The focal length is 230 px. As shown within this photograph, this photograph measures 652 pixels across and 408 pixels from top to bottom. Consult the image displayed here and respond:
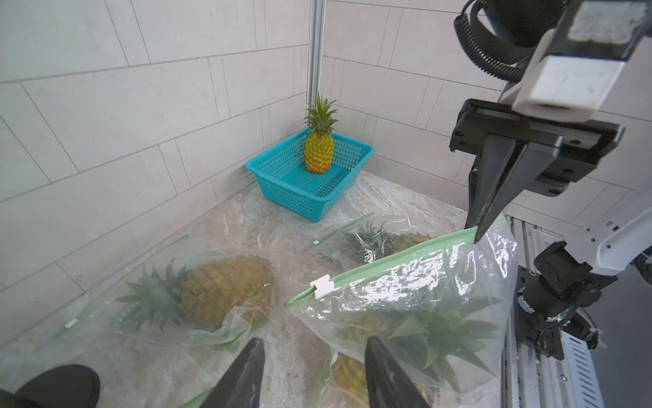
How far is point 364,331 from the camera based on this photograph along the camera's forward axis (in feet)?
0.615

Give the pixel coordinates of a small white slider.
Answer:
(323, 286)

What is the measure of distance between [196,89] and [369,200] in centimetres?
51.7

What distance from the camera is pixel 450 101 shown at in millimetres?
634

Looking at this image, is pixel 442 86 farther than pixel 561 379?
Yes

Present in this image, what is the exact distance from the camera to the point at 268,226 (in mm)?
587

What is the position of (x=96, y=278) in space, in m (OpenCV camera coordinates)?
(-0.440, 0.120, 0.453)

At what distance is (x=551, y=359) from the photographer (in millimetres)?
400

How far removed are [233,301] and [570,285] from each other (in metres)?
0.559

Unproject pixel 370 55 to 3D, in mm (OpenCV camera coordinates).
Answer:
(164, -446, 687)

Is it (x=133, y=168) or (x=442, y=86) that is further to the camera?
(x=442, y=86)

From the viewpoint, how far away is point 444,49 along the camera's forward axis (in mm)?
591

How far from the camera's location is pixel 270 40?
58.9 cm

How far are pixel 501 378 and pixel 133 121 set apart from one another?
0.774 meters

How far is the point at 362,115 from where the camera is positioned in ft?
2.577

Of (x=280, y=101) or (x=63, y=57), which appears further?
(x=280, y=101)

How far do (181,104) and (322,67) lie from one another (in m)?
0.498

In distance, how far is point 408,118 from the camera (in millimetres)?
713
